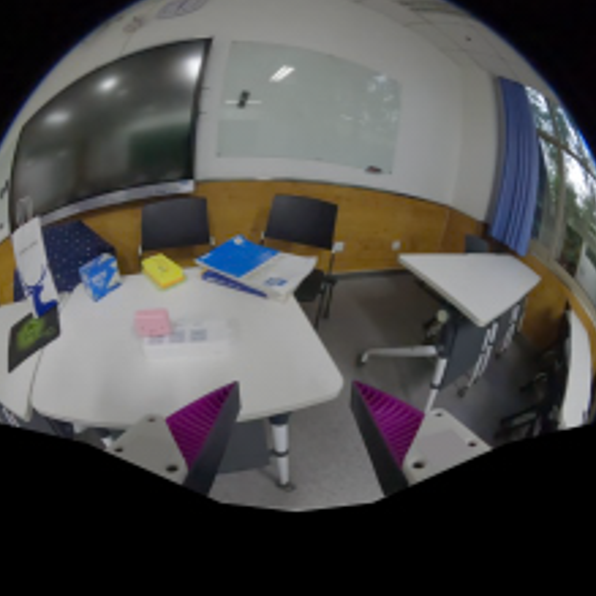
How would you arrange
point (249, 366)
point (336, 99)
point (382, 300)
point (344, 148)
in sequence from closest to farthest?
point (249, 366) < point (336, 99) < point (344, 148) < point (382, 300)

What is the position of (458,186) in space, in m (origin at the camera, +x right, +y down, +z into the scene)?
(1.975, -1.363, 2.172)

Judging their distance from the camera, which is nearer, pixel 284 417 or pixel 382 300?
pixel 284 417

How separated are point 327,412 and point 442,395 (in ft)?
2.729

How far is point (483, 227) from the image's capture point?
207.8cm

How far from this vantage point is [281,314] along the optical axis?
1.839ft

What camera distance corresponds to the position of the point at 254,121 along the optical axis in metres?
1.248

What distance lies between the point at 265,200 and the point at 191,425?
1.729 meters

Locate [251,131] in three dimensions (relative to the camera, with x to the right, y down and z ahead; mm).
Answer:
(-311, -1117, 1295)

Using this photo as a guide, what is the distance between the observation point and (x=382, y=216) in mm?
2089

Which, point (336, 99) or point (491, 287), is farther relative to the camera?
point (336, 99)

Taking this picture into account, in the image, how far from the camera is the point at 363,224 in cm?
207.2

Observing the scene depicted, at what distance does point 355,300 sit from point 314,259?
147.6 cm

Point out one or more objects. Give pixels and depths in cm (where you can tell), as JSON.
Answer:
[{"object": "white table", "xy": [183, 368], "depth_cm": 38.8}, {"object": "dark screen", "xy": [115, 129]}, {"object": "whiteboard", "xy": [306, 107], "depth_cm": 127.8}, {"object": "blue box", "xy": [102, 278], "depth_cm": 48.9}]

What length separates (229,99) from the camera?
1.087 meters

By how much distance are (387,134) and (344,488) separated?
8.165 feet

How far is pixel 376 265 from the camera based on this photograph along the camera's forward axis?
96.30 inches

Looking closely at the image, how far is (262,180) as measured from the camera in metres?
1.521
